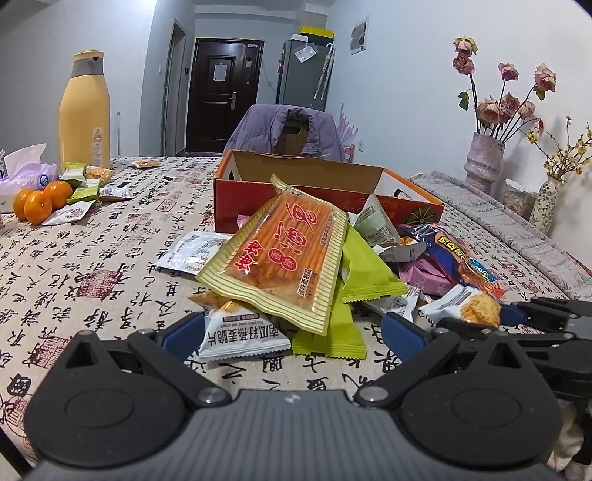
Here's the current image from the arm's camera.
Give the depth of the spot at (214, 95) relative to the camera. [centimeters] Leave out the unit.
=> 407
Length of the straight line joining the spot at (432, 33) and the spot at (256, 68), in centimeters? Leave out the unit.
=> 377
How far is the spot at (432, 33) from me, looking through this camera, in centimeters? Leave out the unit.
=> 103
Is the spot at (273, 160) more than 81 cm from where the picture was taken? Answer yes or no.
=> no
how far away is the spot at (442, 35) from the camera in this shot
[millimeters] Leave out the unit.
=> 959
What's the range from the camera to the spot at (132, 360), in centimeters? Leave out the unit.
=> 8
